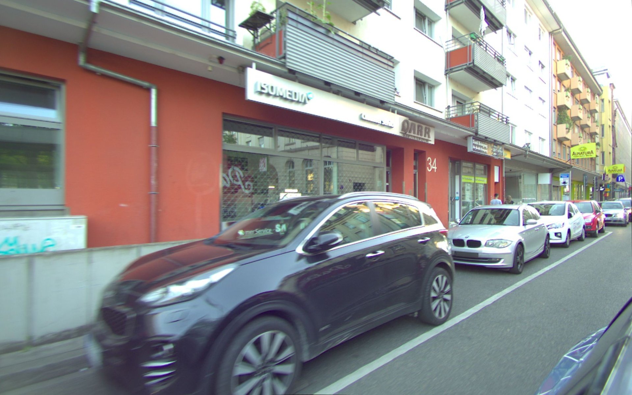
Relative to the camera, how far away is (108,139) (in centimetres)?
580

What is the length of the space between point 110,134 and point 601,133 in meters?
60.1

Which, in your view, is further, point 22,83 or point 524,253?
point 524,253

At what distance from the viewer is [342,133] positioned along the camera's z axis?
9905 mm

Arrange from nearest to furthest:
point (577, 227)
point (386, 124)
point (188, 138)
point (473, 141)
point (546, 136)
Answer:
1. point (188, 138)
2. point (386, 124)
3. point (577, 227)
4. point (473, 141)
5. point (546, 136)

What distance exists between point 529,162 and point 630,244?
14.5 meters

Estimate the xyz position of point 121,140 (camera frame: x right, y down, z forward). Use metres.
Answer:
(-3.47, -0.94, 5.96)

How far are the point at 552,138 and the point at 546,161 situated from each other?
4849mm

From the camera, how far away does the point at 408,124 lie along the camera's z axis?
33.1 ft

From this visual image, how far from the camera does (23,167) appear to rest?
515 cm

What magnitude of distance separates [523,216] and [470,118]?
7.13 m

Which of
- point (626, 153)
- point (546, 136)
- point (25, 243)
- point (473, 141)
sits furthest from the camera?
point (626, 153)

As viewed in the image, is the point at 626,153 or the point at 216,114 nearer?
the point at 216,114

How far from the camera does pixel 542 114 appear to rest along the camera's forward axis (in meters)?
25.8

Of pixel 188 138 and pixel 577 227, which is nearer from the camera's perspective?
pixel 188 138

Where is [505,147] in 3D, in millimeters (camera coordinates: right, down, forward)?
(9408, -2150, 15901)

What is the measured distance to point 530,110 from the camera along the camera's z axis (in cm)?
2354

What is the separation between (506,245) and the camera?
668cm

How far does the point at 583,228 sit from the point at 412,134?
286 inches

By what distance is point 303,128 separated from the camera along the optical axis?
9021 millimetres

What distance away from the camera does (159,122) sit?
20.9 feet

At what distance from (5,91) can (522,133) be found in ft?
85.5

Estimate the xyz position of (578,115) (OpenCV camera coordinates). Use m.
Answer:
(27.19, -7.71, 33.31)
